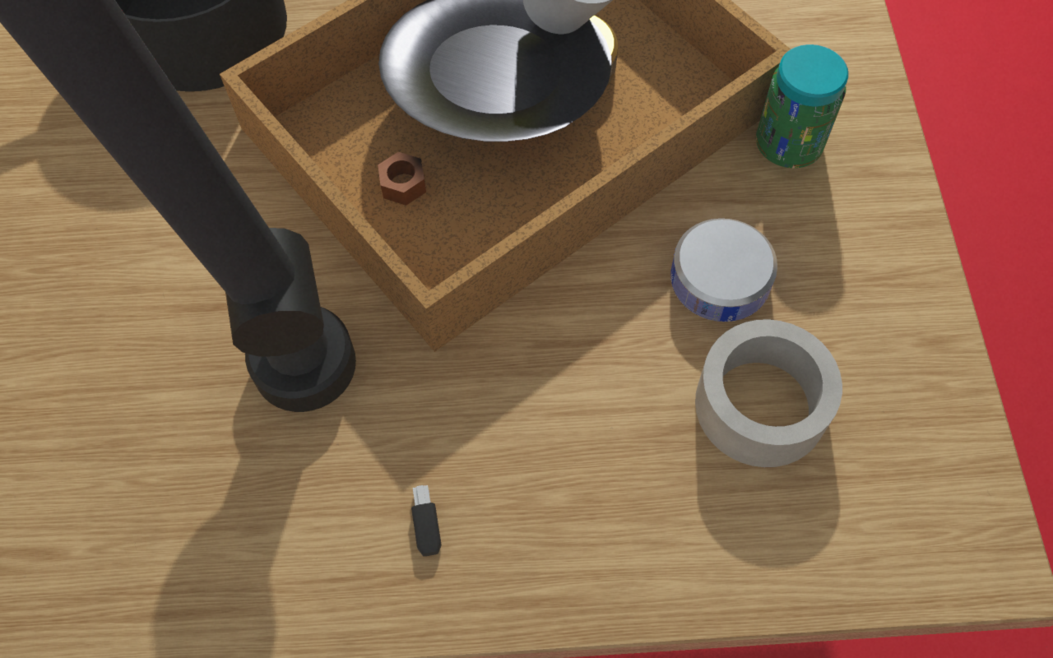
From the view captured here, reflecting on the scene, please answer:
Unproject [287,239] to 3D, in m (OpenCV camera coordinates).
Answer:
(-0.170, -0.063, 0.748)

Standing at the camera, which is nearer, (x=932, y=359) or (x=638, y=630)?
(x=638, y=630)

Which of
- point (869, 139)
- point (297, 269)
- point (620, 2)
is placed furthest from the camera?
point (620, 2)

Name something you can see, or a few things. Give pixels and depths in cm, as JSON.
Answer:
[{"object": "plug", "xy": [425, 522], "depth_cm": 79.1}, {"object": "jar", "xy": [802, 105], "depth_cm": 87.7}]

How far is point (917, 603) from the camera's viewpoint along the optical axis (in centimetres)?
77.2

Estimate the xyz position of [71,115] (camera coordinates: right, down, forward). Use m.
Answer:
(-0.427, -0.200, 0.989)

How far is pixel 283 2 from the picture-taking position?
102.6 cm

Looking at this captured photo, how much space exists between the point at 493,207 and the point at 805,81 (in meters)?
0.28

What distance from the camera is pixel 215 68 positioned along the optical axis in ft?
3.21

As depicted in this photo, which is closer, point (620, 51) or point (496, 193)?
point (496, 193)

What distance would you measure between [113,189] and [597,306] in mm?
450

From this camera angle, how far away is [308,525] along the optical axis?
0.80 m

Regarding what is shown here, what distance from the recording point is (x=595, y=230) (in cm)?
91.0

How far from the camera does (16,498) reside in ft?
2.68

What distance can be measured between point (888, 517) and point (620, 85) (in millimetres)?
460

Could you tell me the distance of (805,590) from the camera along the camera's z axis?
77.7cm

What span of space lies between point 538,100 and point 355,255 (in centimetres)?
20.9

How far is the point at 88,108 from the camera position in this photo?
52.7 centimetres
